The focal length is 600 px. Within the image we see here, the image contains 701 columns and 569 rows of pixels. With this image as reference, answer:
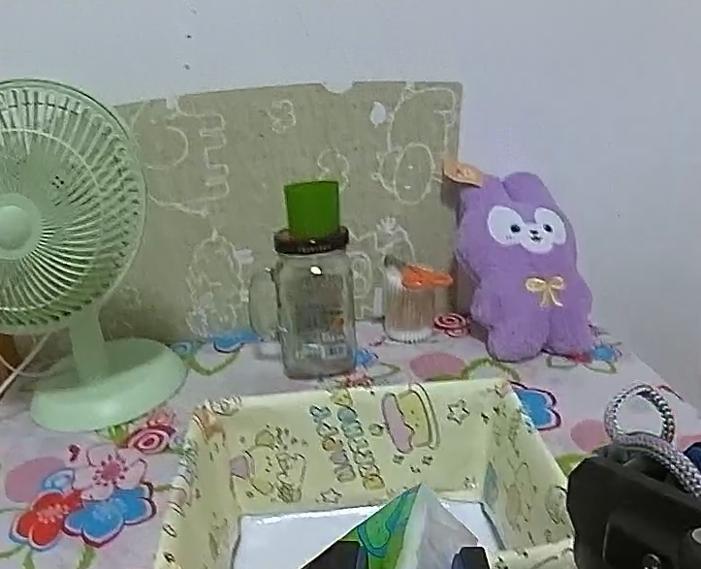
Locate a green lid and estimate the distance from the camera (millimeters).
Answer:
[313, 208], 549 millimeters

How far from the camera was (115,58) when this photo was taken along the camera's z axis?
59.4cm

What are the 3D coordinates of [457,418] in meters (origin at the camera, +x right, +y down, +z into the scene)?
(0.067, 0.083, 0.362)

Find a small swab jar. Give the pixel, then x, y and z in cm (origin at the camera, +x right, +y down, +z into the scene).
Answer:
[412, 311], at (6.7, 2.9, 64.7)

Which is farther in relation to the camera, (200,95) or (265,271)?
(265,271)

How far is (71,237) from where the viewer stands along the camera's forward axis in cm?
43.2

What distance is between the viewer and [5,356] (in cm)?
63.3

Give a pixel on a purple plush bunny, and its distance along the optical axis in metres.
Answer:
(528,263), 0.605 metres

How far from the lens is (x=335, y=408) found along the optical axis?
1.170 ft

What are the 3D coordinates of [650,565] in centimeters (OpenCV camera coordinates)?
(5.5, 4.9, 9.0)

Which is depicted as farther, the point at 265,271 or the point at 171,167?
the point at 265,271

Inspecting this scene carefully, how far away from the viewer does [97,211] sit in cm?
43.4

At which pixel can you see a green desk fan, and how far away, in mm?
(29, 234), 413 mm

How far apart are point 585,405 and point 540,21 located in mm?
452

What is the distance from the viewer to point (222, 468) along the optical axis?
349mm

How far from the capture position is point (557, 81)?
670 millimetres

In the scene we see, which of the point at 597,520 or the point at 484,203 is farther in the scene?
the point at 484,203

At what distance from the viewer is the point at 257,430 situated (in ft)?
1.167

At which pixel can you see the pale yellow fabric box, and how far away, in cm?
(359, 447), 36.3 cm

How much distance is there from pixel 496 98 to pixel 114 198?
1.457 ft

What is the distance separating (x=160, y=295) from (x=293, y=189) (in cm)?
23.9

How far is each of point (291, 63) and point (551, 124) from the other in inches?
12.38
